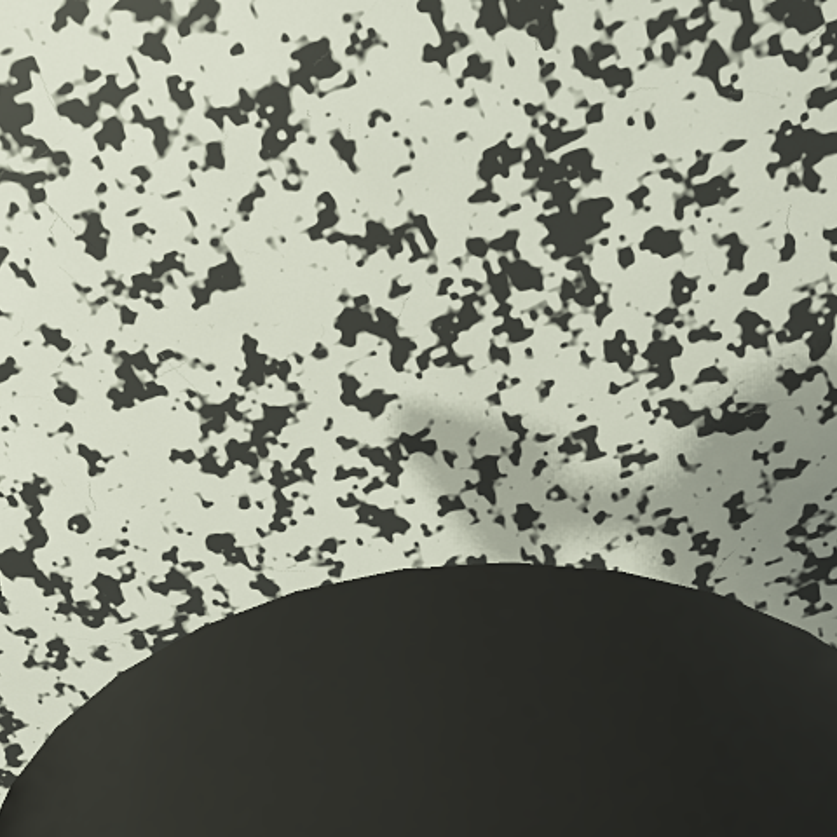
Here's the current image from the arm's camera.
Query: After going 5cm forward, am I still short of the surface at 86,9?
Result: yep
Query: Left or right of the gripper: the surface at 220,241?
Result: left
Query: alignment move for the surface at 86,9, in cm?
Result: left by 6, up by 5
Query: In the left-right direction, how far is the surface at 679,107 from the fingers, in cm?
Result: right by 5
